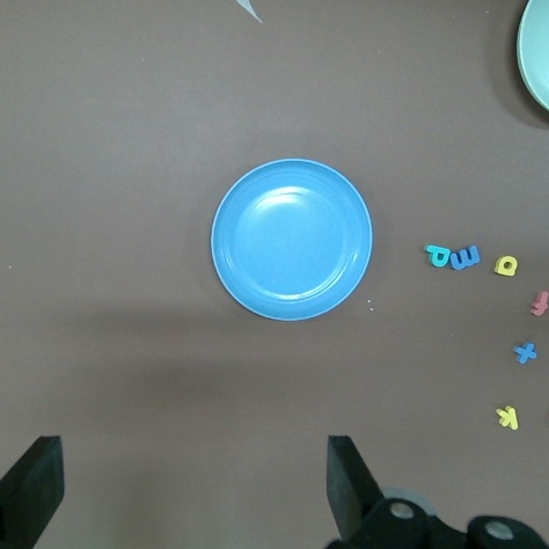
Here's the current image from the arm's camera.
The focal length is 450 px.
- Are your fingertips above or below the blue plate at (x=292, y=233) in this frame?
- below
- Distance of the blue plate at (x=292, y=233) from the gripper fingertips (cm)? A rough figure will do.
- roughly 42 cm
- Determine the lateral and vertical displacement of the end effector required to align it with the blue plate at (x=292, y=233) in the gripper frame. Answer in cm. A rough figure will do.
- 9 cm to the right / 8 cm up
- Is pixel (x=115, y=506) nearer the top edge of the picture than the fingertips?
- no
